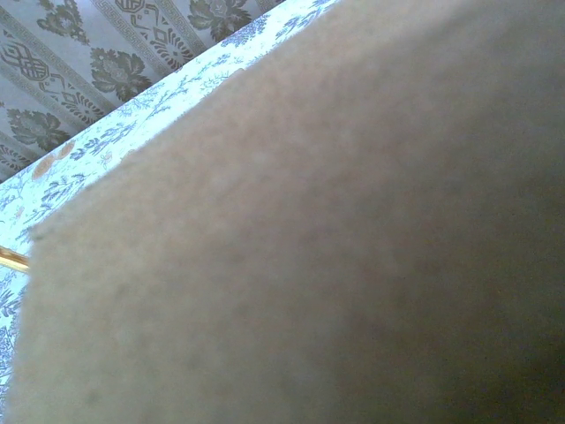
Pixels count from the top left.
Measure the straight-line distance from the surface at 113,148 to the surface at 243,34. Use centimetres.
18.3 centimetres
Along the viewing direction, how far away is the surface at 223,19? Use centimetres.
37.1 centimetres
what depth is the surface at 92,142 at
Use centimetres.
39.8 centimetres
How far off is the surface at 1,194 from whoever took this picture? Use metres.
0.452 metres
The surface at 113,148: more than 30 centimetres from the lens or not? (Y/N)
Y
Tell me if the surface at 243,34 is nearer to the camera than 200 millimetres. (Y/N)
N
